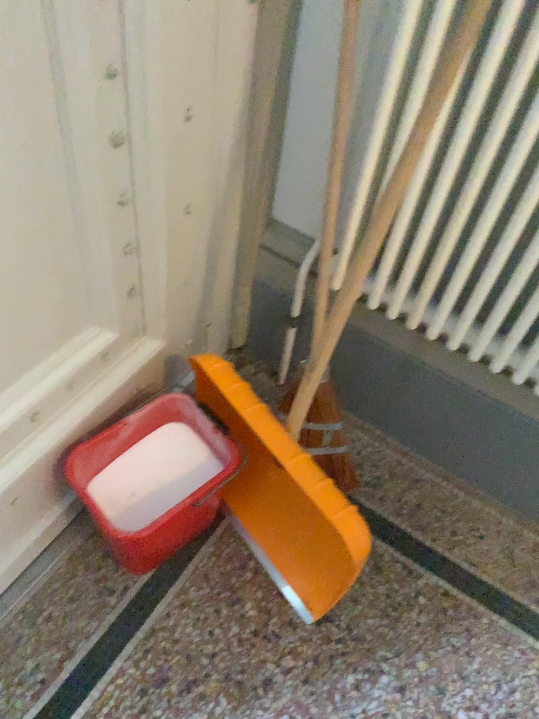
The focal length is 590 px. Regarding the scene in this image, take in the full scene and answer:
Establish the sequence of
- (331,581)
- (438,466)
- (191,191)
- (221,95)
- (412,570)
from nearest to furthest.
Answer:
1. (221,95)
2. (191,191)
3. (331,581)
4. (412,570)
5. (438,466)

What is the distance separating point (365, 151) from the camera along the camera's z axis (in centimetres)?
108

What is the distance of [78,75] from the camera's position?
30.4 inches

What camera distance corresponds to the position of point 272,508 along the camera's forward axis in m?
1.33

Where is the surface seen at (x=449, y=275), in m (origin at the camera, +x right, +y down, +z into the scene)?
(0.35, -0.15, 1.15)

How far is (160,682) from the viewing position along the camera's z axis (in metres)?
1.13

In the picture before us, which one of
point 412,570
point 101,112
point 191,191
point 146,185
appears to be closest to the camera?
point 101,112

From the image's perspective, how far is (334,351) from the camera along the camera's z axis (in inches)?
59.8

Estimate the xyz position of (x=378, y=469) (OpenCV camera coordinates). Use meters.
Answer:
(0.28, 0.30, 1.51)

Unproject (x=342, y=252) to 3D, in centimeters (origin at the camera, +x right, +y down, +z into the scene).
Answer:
(14, -18, 110)

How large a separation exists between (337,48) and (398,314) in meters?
0.55

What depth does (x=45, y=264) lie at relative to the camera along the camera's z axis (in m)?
0.91

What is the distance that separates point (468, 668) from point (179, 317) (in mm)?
958

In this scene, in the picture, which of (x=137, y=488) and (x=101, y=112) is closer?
(x=101, y=112)

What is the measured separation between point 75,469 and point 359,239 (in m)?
0.74

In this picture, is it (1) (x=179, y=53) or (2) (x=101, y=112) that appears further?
(1) (x=179, y=53)

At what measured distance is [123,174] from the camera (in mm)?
963

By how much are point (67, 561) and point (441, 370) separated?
923mm

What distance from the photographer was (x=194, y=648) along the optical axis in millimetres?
1188

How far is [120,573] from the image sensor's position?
1.27m

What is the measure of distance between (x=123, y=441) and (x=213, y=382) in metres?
0.23

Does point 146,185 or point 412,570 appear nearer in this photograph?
point 146,185

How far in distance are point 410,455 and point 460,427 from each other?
0.18 m
